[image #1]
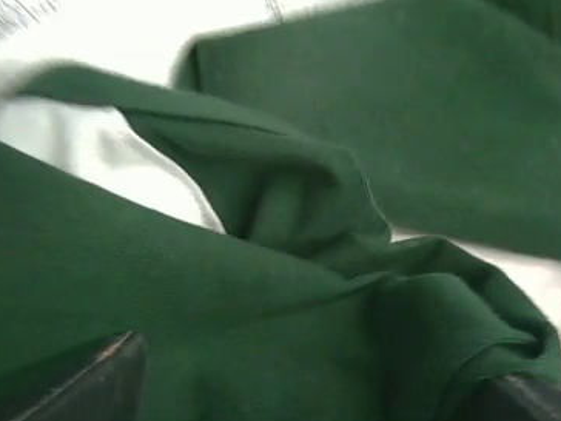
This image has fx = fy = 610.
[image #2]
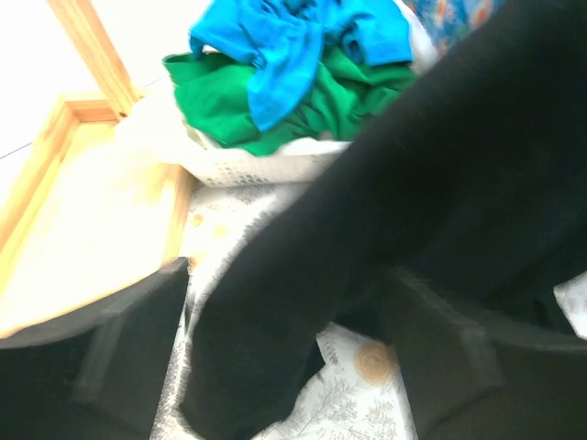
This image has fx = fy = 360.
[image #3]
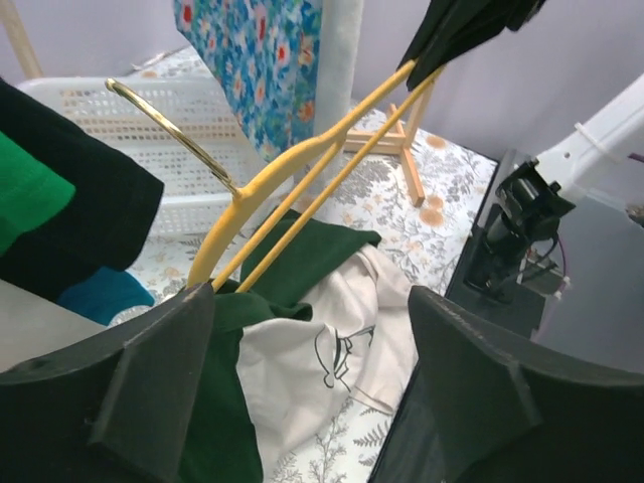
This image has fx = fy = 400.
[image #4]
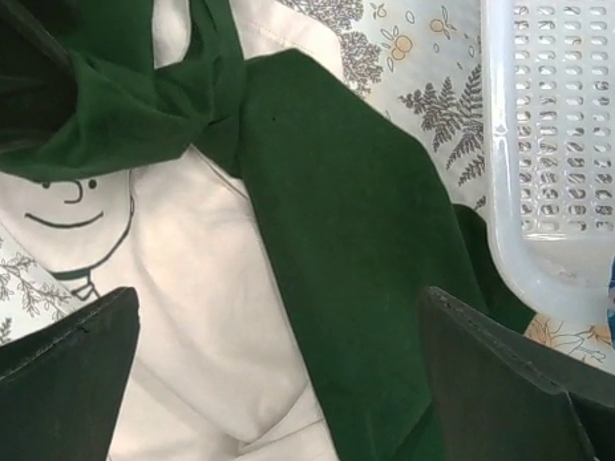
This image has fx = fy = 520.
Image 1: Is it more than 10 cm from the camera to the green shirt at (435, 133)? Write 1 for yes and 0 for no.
1

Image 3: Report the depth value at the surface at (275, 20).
40.1 cm

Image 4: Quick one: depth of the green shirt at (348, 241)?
27.3 cm

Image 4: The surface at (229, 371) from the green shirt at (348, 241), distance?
9.3 cm

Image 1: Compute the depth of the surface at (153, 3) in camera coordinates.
23.6 cm

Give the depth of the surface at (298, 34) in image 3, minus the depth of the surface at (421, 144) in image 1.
13.9 cm

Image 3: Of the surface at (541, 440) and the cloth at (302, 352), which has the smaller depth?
the surface at (541, 440)

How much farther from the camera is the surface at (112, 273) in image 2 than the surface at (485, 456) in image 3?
36.1 cm

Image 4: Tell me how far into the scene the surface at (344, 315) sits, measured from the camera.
26.2 cm

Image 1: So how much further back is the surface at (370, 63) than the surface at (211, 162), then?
5.7 cm

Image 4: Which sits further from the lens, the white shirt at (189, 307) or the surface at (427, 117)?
the surface at (427, 117)

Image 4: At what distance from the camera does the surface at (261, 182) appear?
27.6 cm

